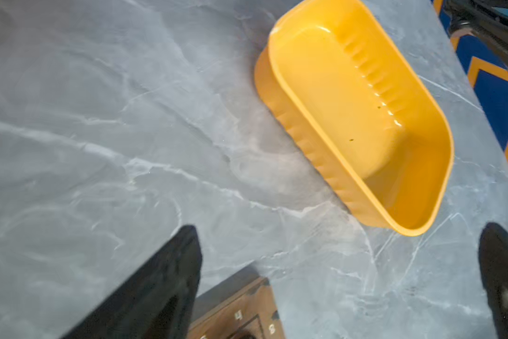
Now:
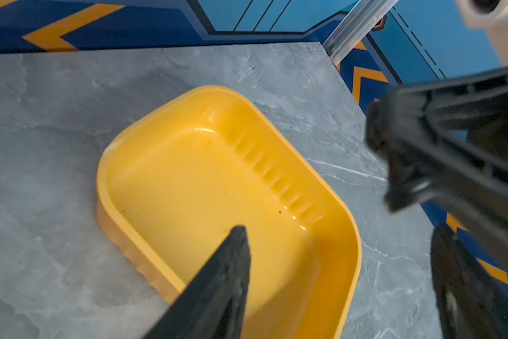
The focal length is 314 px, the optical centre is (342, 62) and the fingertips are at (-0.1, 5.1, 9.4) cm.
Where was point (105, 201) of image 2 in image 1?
[277, 72]
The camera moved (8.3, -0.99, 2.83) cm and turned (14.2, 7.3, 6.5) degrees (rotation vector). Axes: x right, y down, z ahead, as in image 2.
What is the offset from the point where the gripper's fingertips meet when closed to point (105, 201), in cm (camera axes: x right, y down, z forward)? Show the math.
In image 1: (277, 72)
Lens distortion: small
Without the rotation = (277, 72) rotated by (-14.2, -7.3, -6.5) degrees = (236, 164)
Parallax in x = 236 − 105 = 131 px
Pixels from centre = 236 − 342 = -106 px
Depth = (focal length × move right − pixels from centre × move ahead) / parallax = (314 × 8.3 − (-106) × 2.83) / 131 = (2606.2 − (-299.98)) / 131 = 2906.18 / 131 = 22.2 cm
Right of the camera ≈ -16.7 cm
Down from the camera ≈ 9.1 cm
Offset = (right, down, depth) − fingertips = (-16.7, 9.1, 22.2) − (-0.1, 5.1, 9.4) = (-16.6, 4.0, 12.8) cm
Would closing now pinch that exact spot? no
